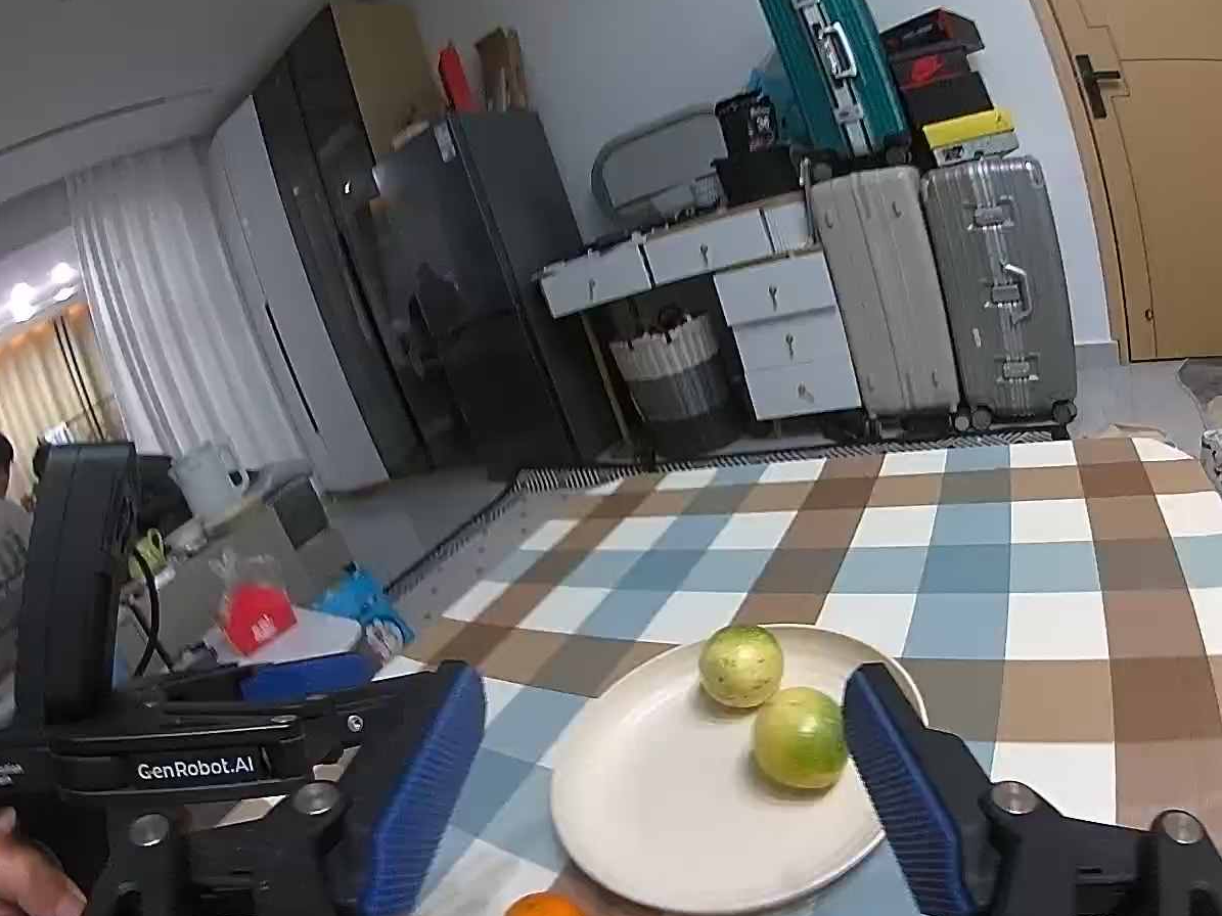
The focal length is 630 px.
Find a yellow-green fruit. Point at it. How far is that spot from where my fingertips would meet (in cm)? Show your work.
Where the fingertips would meet: at (669, 690), depth ≈ 12.9 cm
Yellow-green fruit: at (738, 669), depth ≈ 33.9 cm
Ahead = object depth - fingertip depth = 33.9 - 12.9 = 21.0 cm
Right of the fingertips ≈ 4.0 cm
Down from the fingertips ≈ 4.7 cm
Distance = sqrt(ahead^2 + right^2 + down^2) = sqrt(21.0^2 + 4.0^2 + 4.7^2) = 21.9 cm
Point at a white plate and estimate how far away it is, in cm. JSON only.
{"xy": [665, 808], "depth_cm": 31.0}
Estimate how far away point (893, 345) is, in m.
1.655
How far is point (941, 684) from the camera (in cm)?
32.8
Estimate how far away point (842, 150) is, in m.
1.476
